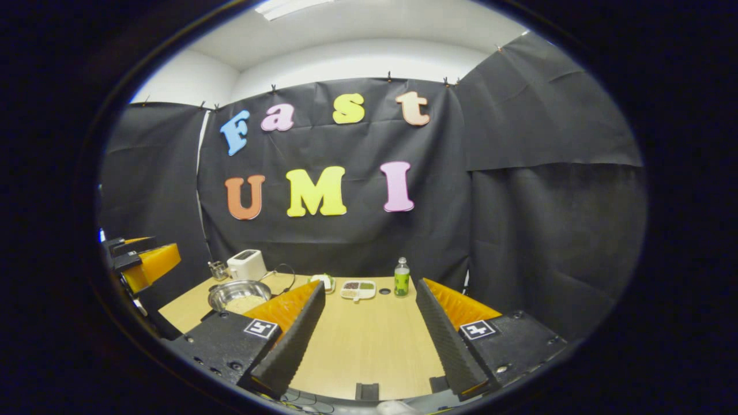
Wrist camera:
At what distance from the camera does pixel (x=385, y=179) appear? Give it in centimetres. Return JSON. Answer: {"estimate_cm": 97.5}
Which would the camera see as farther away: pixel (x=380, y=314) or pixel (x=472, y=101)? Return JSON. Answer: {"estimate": "pixel (x=472, y=101)"}
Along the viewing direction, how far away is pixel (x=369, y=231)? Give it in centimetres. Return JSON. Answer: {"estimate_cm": 101.8}
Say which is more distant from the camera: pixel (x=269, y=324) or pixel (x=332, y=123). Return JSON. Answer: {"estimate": "pixel (x=332, y=123)"}
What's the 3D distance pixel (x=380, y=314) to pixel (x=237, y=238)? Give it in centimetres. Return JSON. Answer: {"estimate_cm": 103.2}
